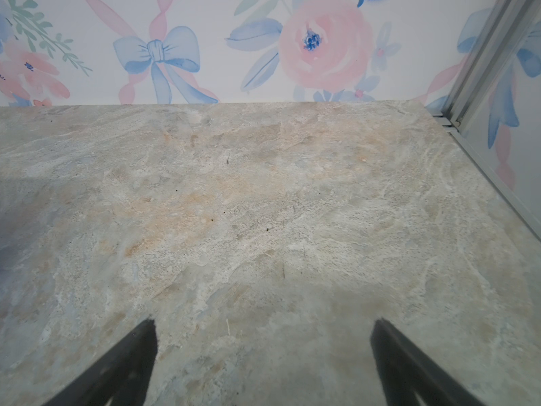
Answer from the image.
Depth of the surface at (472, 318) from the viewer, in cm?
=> about 17.1 cm
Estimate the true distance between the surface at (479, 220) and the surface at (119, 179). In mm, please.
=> about 403 mm
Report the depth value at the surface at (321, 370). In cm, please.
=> about 15.4 cm
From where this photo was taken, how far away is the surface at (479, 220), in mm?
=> about 228 mm
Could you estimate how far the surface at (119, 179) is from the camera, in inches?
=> about 11.1 in
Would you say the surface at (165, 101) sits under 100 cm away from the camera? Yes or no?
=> yes
